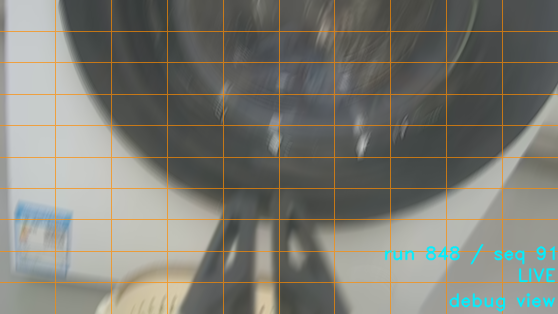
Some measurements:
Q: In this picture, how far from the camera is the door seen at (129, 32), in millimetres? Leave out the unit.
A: 432
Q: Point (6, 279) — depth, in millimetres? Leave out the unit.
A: 618
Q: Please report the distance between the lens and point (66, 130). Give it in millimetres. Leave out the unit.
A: 505
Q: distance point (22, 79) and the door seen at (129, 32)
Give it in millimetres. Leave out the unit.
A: 138
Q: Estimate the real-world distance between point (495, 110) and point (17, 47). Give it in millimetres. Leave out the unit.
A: 499
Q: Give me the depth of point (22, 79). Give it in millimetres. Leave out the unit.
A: 472
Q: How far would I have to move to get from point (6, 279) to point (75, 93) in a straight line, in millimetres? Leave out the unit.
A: 316
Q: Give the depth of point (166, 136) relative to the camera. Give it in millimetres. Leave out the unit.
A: 480
